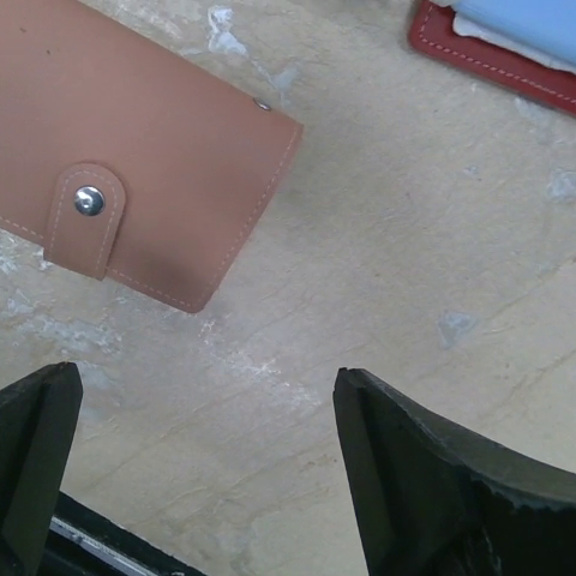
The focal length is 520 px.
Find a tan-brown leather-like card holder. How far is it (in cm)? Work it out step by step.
Position in the image: (100, 149)
Opposite edges: (42, 245), (153, 42)
Span in the image = sqrt((153 - 42)**2 + (245 - 42)**2) = 231 px
Physical span ~ 7.3 cm
Depth = focal length * physical span / span in the image = 520 * 7.3 / 231 = 16.4 cm
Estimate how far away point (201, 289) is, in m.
0.186
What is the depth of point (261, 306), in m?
0.212
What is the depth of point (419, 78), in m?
0.181
